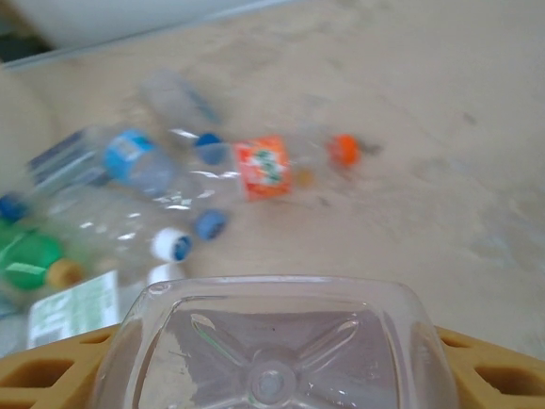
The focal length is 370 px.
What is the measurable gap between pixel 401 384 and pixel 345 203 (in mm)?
299

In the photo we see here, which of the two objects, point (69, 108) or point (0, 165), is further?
point (69, 108)

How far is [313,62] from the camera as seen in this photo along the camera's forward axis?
0.457 m

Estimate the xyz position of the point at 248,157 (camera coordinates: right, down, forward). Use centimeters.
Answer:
(-2.0, -4.0, 32.3)

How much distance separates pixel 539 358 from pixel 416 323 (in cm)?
25.8

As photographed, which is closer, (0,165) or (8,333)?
(8,333)

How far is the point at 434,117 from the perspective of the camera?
37.0cm

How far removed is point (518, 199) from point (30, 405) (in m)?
0.353

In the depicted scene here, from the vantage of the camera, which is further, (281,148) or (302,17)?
(302,17)

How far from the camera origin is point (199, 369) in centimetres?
6.4

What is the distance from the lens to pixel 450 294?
0.291 metres

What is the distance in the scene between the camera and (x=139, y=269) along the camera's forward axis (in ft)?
1.151

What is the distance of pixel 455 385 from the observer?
0.072 meters

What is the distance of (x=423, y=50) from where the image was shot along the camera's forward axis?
0.415 meters

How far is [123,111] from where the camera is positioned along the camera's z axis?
522mm

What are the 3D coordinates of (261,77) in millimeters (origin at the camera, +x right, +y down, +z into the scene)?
(-14, -161, 472)

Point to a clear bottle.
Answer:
(273, 360)

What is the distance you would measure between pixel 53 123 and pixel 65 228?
0.797 ft
